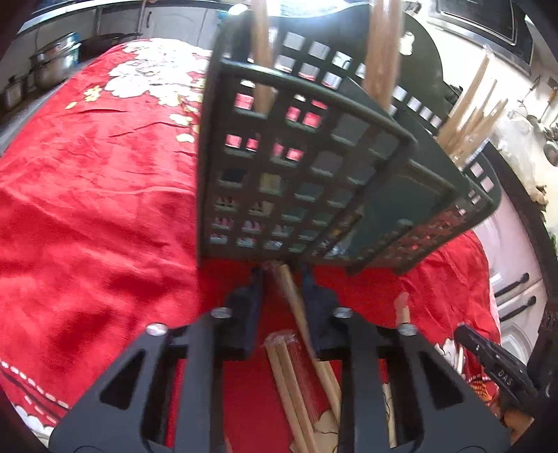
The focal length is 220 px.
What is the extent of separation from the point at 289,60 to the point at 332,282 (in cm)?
13.9

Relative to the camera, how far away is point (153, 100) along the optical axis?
0.600 feet

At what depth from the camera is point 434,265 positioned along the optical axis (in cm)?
17.8

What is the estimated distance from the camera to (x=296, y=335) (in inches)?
4.28

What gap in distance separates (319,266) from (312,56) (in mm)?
131

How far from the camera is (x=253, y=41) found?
0.070 m

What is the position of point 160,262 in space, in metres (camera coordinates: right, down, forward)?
(-0.064, 0.022, 0.104)

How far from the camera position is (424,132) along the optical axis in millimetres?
97

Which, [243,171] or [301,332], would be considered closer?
[243,171]

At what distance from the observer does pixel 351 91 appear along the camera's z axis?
0.091 meters

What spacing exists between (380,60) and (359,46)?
2.6 cm

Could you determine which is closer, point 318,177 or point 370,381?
point 370,381

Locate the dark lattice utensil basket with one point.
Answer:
[307, 167]

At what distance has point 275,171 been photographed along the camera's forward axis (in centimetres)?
6.8

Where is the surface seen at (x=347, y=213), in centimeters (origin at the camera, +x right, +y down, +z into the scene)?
(3.0, -0.4, 8.9)

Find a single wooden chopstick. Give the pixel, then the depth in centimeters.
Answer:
(296, 306), 11.5 centimeters

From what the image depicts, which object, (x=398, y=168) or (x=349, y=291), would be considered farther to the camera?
(x=349, y=291)

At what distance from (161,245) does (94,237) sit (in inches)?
1.76

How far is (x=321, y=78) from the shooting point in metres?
0.100
